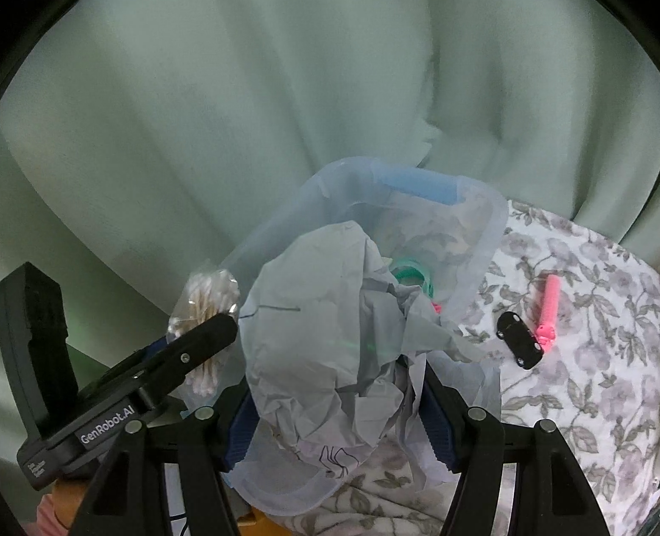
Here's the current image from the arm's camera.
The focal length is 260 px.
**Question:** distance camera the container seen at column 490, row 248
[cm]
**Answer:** I'd say 16.1 cm.

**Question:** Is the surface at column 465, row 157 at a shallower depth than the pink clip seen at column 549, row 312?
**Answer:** no

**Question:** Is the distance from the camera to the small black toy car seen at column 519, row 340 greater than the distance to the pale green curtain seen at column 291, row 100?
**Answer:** no

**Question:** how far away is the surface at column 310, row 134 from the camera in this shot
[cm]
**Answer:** Maybe 37.8 cm.

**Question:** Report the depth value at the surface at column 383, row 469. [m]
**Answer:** The camera is 0.209 m from the surface at column 383, row 469.

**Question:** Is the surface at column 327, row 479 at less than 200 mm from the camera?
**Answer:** yes

